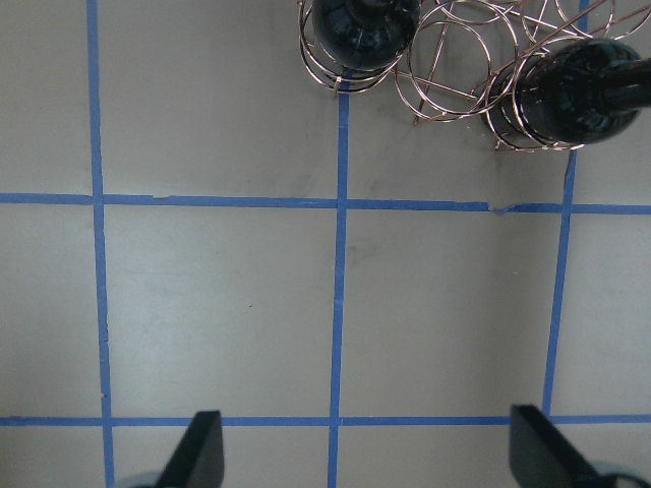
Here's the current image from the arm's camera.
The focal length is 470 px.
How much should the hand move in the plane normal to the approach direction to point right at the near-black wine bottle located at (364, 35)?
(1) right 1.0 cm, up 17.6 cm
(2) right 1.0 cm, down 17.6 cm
1
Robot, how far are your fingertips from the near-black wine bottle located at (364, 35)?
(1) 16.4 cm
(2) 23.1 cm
2
